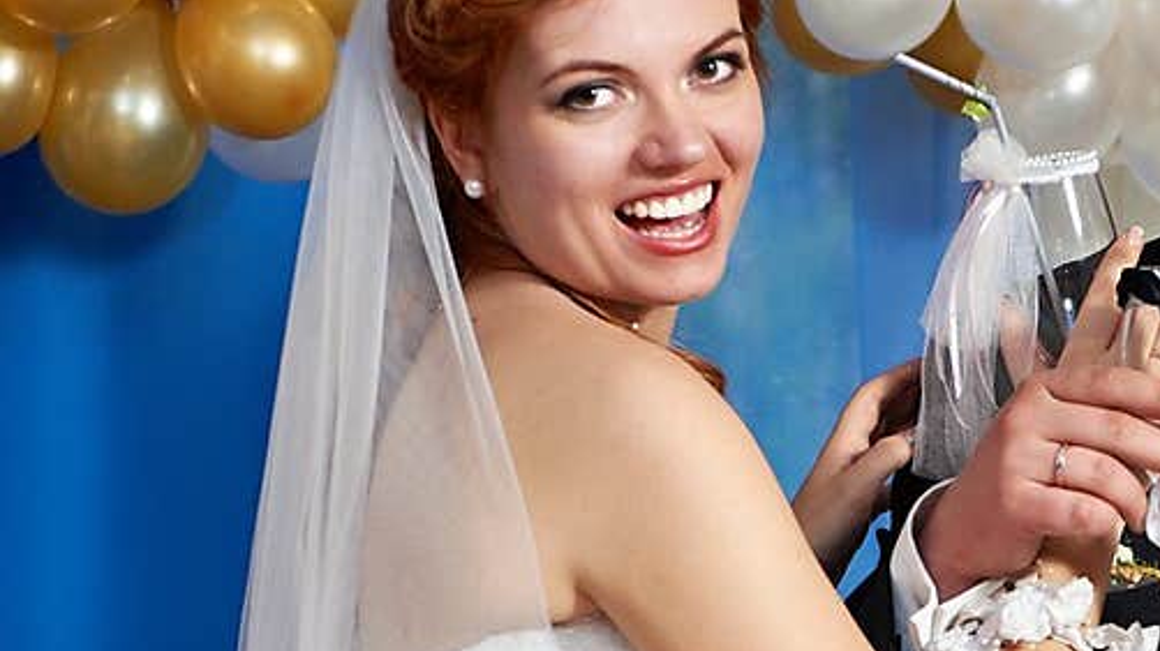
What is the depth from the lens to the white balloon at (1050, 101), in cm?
333.4
